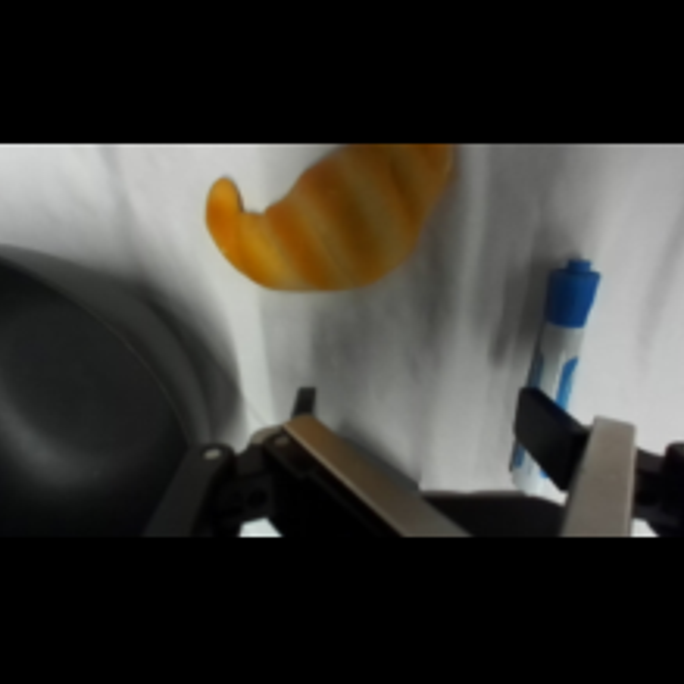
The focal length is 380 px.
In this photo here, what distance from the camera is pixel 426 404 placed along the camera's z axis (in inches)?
7.76

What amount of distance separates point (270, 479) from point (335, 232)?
0.300 feet

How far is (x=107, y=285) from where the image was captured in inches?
5.85

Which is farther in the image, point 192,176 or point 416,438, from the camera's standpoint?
point 416,438

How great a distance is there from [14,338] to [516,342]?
253 mm

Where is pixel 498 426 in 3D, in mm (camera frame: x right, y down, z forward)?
(83, 45, 200)

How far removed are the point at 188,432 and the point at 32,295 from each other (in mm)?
117

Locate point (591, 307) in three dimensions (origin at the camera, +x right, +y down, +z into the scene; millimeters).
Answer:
(116, -16, 176)

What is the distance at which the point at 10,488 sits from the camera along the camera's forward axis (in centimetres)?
20.8

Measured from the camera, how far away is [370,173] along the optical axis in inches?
5.52

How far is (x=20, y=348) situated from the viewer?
0.20 metres

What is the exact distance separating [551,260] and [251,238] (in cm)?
13.2

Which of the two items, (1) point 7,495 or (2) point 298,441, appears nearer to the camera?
(2) point 298,441

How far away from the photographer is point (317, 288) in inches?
6.30

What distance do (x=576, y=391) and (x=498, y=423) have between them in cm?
4.1

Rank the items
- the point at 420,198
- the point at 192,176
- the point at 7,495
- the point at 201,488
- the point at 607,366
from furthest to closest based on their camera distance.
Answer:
1. the point at 7,495
2. the point at 607,366
3. the point at 192,176
4. the point at 420,198
5. the point at 201,488

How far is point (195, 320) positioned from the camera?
0.19 m

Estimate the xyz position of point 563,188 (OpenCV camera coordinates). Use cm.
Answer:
(9.3, -6.4, 15.8)

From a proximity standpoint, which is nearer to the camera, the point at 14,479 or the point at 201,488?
the point at 201,488

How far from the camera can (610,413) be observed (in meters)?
0.19

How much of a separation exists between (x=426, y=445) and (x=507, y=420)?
0.146 feet

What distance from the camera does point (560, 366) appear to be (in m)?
0.18

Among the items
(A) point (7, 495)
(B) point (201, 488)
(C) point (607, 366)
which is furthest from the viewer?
(A) point (7, 495)
